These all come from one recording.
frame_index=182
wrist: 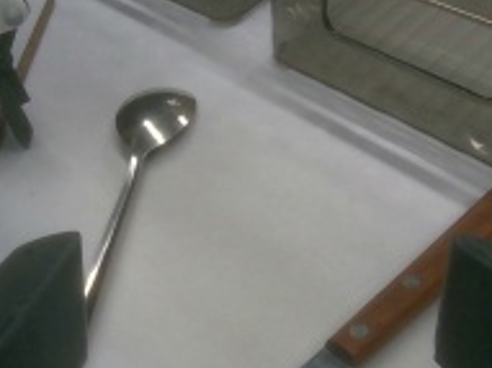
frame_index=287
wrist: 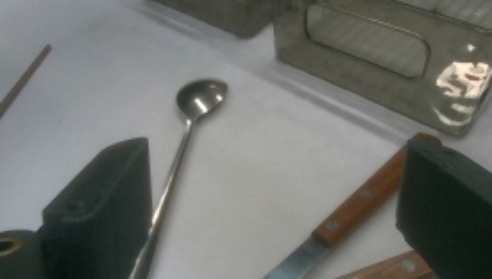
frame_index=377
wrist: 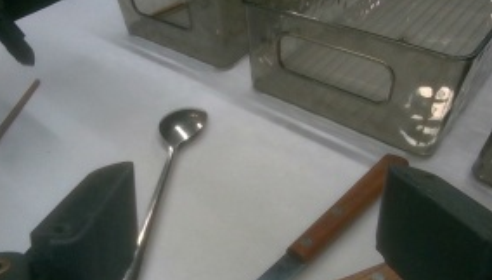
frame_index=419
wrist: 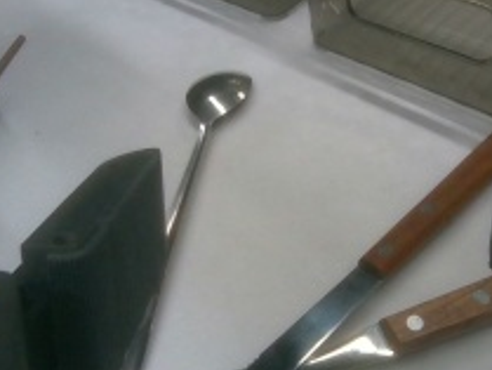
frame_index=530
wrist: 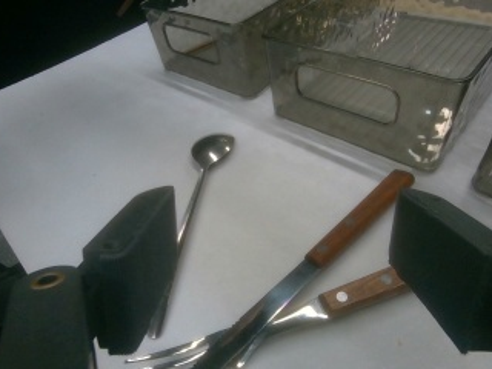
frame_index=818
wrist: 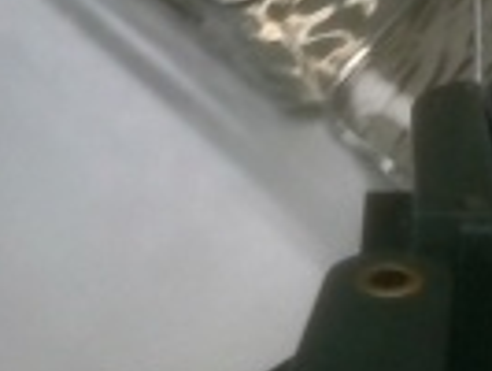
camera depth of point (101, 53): 29.0 cm
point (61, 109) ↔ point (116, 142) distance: 2.5 cm
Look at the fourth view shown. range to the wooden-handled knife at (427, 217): 20.7 cm
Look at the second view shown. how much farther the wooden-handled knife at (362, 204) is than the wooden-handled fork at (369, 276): 2.7 cm
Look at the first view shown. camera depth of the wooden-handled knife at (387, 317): 18.5 cm
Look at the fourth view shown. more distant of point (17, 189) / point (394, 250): Point (17, 189)
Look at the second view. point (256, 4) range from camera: 32.0 cm
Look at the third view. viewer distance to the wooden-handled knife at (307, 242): 20.0 cm
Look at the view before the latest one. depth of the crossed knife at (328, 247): 19.8 cm
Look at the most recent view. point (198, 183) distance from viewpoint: 26.4 cm
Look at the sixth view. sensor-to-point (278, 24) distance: 20.0 cm
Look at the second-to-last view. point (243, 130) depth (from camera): 31.0 cm
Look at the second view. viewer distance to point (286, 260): 19.1 cm
